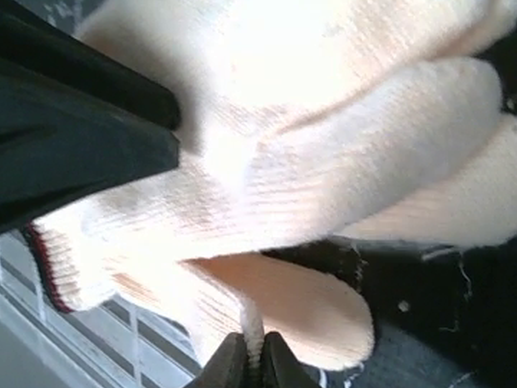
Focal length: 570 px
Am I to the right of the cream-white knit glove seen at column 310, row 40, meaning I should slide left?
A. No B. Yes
A
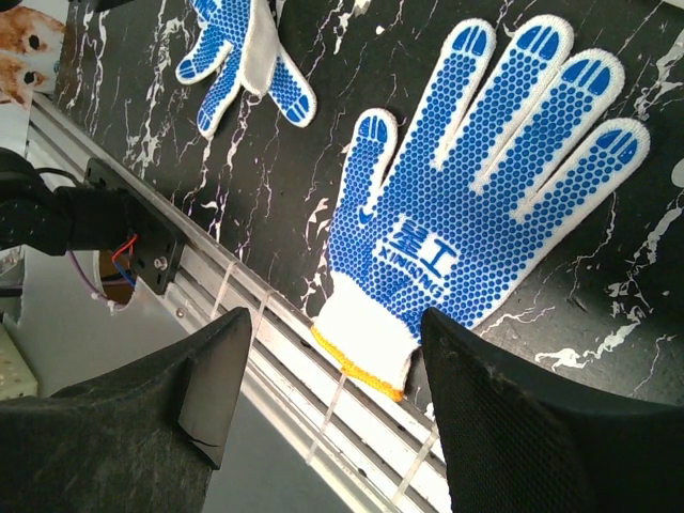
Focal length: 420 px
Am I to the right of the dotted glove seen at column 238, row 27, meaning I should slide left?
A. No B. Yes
B
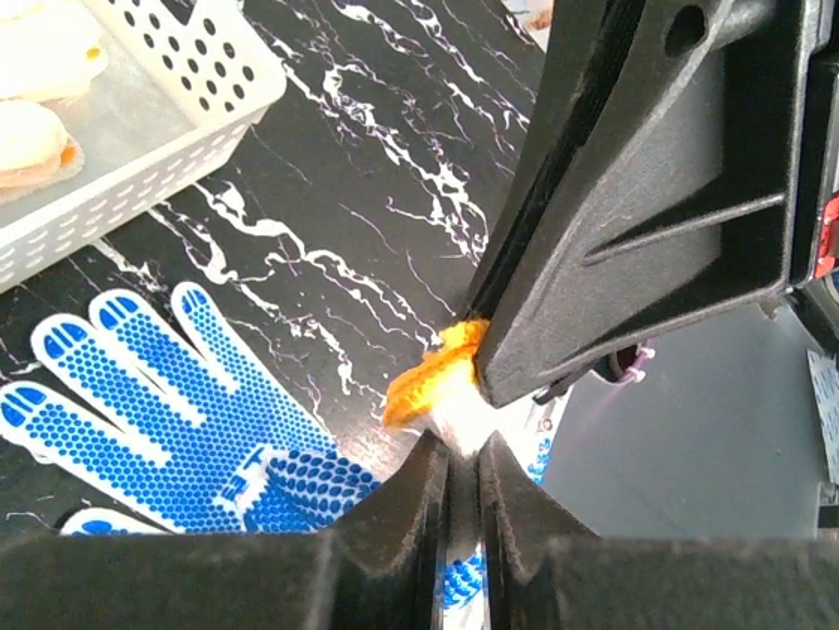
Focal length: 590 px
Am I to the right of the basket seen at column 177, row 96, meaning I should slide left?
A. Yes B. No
A
